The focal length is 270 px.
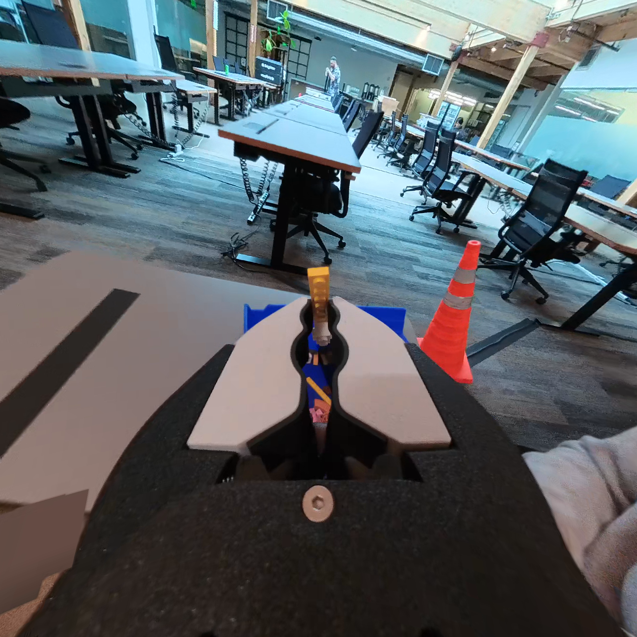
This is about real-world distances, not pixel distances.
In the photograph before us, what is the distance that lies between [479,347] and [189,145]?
14.127 feet

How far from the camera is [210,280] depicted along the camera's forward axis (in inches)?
22.97

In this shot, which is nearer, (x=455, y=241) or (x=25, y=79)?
(x=25, y=79)

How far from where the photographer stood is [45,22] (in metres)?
2.259

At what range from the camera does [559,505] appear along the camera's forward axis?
0.353 meters

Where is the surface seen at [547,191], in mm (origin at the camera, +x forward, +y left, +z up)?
(2119, -1819, 1006)

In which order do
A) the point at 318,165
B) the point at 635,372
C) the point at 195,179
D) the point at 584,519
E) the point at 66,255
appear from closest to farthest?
the point at 584,519, the point at 66,255, the point at 318,165, the point at 635,372, the point at 195,179

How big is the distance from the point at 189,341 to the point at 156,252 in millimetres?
1608

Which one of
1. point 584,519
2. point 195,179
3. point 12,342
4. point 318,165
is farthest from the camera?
point 195,179

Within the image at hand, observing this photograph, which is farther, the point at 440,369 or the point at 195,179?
the point at 195,179

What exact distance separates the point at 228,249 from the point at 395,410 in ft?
6.802

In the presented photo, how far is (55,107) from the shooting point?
3.528 m

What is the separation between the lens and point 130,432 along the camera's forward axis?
1.074 ft

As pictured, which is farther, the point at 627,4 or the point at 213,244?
the point at 627,4

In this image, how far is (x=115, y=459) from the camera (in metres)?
0.303

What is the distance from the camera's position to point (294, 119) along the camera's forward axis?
2.276 meters

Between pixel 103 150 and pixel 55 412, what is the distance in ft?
10.511

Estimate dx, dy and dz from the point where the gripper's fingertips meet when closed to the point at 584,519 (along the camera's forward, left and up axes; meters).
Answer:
(0.194, -0.336, -0.263)

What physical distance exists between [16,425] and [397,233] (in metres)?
3.173

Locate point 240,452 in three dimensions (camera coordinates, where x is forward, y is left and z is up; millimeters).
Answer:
(63, 18, -31)

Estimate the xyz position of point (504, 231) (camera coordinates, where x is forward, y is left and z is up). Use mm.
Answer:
(2537, -1765, 827)

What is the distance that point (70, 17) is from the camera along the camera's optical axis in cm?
279.1

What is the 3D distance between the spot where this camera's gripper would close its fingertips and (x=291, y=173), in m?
1.583

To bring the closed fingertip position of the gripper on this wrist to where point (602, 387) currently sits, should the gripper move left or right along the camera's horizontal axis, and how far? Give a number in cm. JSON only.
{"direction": "right", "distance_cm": 184.7}

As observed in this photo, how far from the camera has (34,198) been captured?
187.0cm

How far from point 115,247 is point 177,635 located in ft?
6.976

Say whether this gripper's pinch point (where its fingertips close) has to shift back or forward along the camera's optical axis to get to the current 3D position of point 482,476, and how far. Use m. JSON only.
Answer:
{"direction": "back", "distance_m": 0.087}
